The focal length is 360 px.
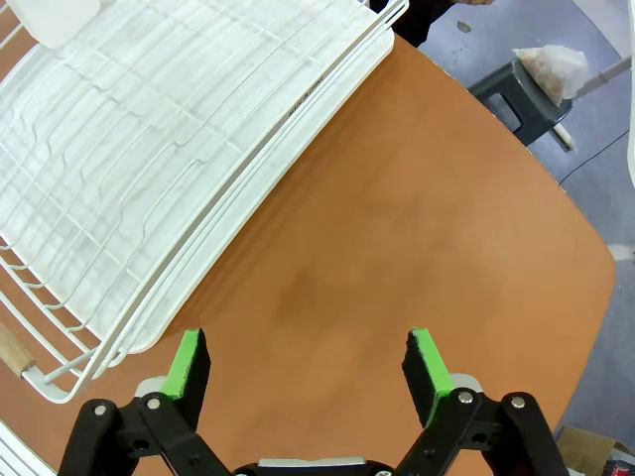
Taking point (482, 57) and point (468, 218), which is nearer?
point (468, 218)

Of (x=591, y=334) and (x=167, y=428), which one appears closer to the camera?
(x=167, y=428)

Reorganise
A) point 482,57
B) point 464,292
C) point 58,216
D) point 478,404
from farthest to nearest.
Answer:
point 482,57 → point 464,292 → point 58,216 → point 478,404

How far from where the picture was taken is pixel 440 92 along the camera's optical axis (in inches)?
13.76

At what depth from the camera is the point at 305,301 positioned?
0.298 metres

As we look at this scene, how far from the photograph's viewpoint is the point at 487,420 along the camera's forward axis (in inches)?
3.56

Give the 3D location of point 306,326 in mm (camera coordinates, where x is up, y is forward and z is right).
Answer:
(-68, 296, -10)

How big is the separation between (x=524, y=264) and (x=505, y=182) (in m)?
0.091

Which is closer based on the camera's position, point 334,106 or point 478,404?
point 478,404

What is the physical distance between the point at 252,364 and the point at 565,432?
1.463 meters

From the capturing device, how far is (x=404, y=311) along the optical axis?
1.032 feet

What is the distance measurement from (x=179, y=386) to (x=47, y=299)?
9.73 inches

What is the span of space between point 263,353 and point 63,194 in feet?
0.759

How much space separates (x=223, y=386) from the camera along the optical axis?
0.912 ft

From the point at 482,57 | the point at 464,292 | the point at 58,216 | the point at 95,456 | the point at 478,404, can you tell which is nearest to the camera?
the point at 95,456

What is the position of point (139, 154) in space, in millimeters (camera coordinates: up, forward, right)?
(81, 285, -159)

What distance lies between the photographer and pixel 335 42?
12.76 inches

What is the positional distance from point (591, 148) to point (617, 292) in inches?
26.98

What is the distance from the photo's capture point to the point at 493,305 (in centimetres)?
33.5

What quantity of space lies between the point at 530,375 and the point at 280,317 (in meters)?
0.287

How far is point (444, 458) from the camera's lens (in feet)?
0.244

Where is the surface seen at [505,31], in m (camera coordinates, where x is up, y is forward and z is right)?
(1.028, 1.340, 0.898)

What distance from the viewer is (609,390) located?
117.3cm
